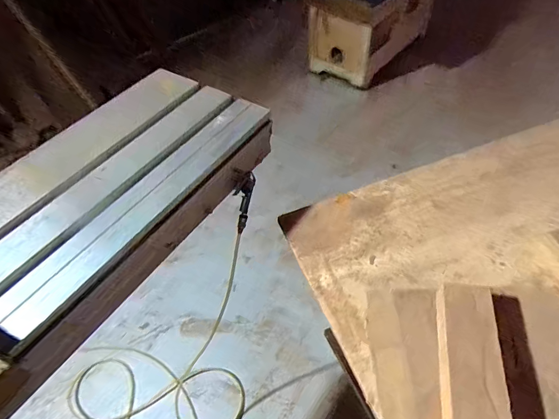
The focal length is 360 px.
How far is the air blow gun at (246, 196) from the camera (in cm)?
93.7
